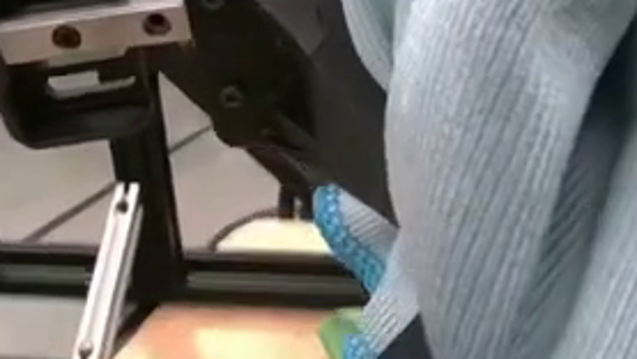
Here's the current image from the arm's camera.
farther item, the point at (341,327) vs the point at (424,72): the point at (341,327)
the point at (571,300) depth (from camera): 75 millimetres
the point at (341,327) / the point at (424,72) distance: 455 millimetres
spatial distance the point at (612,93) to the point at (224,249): 639 millimetres
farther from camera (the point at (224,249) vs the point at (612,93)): the point at (224,249)
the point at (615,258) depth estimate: 71 millimetres
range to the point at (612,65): 77 millimetres
